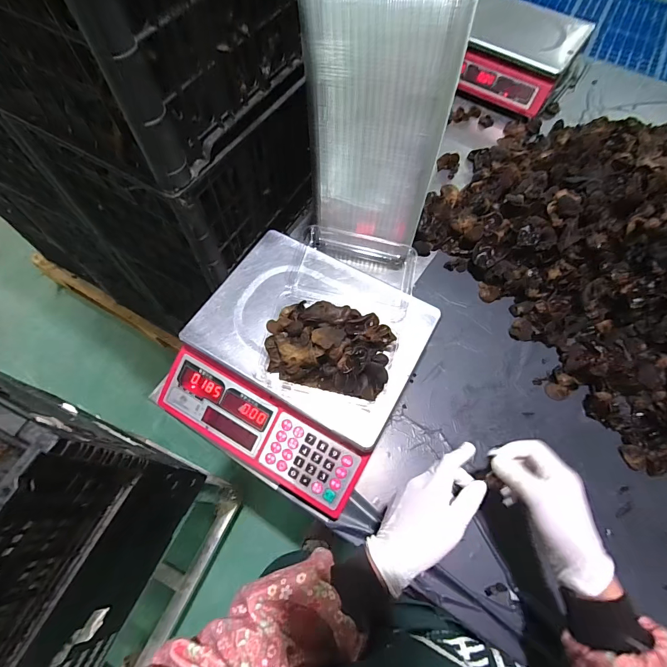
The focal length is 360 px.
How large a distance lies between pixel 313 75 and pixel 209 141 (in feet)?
0.477

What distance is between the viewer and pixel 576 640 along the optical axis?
1.115 feet

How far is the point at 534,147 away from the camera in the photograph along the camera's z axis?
0.739 meters

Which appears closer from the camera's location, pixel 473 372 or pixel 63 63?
pixel 63 63

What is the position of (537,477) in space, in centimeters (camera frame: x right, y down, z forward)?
(21.5, 15.2, 38.4)

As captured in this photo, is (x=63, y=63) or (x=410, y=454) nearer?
(x=63, y=63)

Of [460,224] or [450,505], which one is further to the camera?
[460,224]

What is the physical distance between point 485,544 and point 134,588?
1.791 ft

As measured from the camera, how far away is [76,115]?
1.418ft

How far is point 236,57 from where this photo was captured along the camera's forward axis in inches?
16.98

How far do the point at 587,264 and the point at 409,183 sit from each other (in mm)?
332

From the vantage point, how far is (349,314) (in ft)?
1.501

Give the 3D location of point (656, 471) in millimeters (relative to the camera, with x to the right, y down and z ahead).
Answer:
(447, 191, 505)

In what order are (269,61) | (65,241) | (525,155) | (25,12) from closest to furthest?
1. (25,12)
2. (269,61)
3. (525,155)
4. (65,241)

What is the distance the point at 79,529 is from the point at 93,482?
65mm

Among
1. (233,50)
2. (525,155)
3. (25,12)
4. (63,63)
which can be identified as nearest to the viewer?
(25,12)

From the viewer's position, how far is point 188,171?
0.438m

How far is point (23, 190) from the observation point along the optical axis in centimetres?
78.1

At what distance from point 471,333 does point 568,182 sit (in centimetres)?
29.9

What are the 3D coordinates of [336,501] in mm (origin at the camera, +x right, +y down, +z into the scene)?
(4, 213, 462)

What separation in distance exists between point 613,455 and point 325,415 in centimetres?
42.6

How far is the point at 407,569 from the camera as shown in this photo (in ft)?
1.056

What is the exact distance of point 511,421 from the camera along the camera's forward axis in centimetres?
54.7
